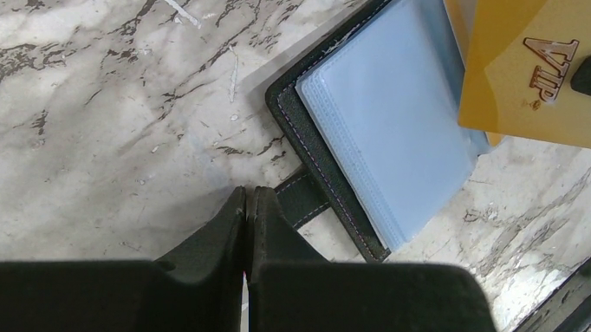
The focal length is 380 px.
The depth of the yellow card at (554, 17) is 0.123m.
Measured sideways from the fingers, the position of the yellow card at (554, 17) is 0.101m to the right.
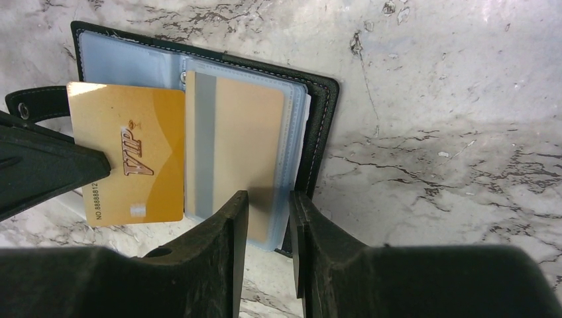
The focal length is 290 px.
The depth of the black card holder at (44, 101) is 0.163m.
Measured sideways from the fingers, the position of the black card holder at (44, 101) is 0.130m to the left.
